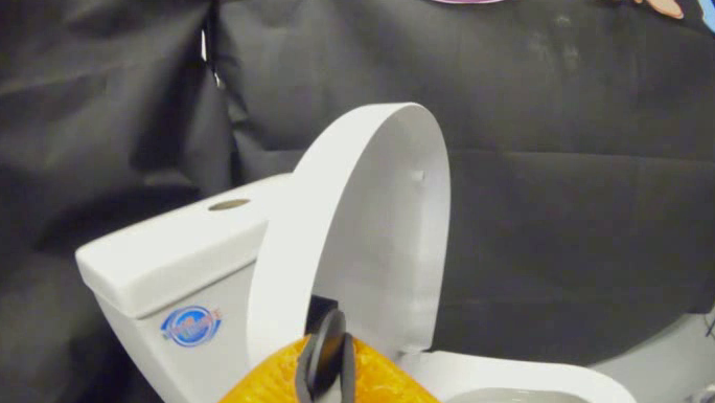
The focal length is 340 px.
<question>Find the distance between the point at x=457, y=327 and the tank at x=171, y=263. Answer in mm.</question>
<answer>584 mm</answer>
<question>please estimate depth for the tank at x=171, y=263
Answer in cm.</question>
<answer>19.2 cm</answer>
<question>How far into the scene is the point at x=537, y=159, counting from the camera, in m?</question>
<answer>0.514 m</answer>
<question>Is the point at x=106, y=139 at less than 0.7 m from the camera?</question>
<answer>Yep</answer>
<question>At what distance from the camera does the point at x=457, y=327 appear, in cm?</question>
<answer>62.0 cm</answer>
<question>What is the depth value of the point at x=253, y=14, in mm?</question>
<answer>554 mm</answer>
